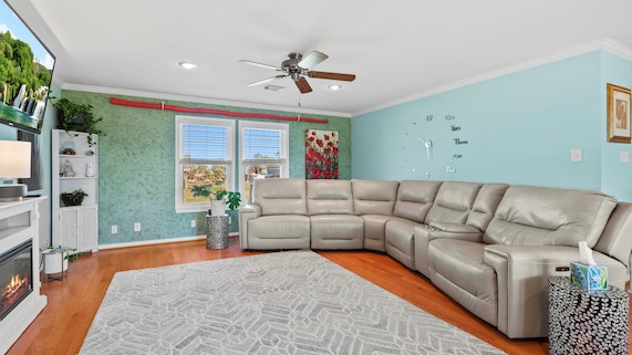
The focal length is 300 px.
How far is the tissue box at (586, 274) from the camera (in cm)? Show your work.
Endpoints: (570, 276), (607, 276)
True span ~ 21.0 cm
Span in the image = 607 - 570 = 37 px
Depth = focal length * true span / span in the image = 300 * 21.0 / 37 = 170.3 cm
